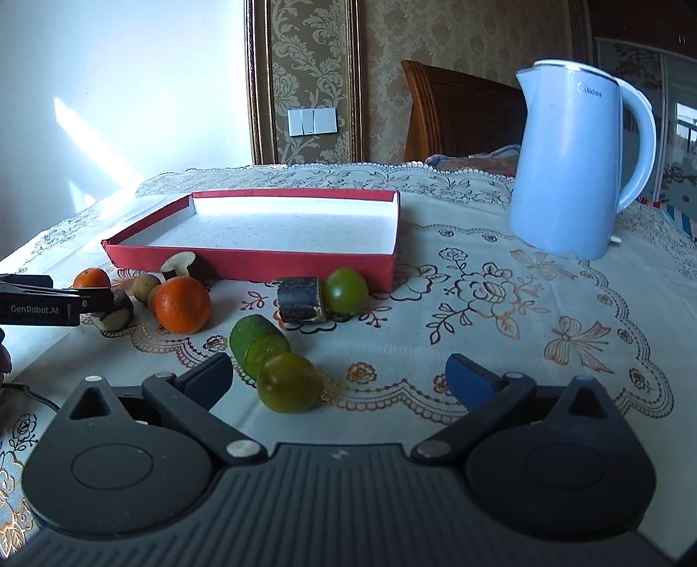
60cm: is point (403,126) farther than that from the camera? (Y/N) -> Y.
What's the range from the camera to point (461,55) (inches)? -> About 47.6in.
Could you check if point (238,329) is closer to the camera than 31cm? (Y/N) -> Y.
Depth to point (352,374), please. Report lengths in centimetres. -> 19.1cm from the camera.
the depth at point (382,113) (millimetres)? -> Its depth is about 1161mm.
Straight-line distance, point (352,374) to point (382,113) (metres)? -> Roughly 1.210m in a straight line.
